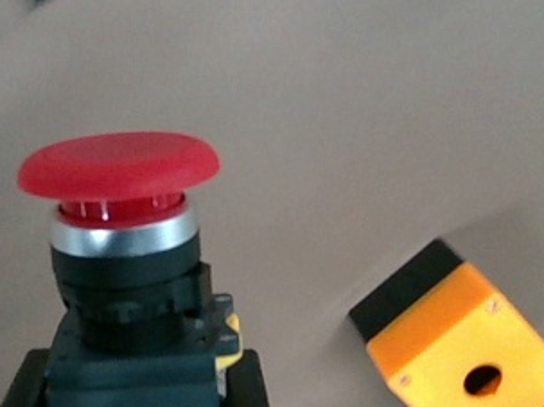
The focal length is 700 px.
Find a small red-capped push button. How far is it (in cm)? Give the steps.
Location: (108, 181)
Edge pixels: (20, 187), (214, 174)
Size in pixels = √((214 − 20)² + (187 − 174)²) = 194 px
Actual size ≈ 3.8 cm
Distance from the camera = focal length × actual size / size in pixels = 700 × 3.8 / 194 = 13.7 cm
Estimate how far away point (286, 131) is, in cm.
36.6
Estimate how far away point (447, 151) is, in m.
0.381
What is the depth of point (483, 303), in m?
0.339
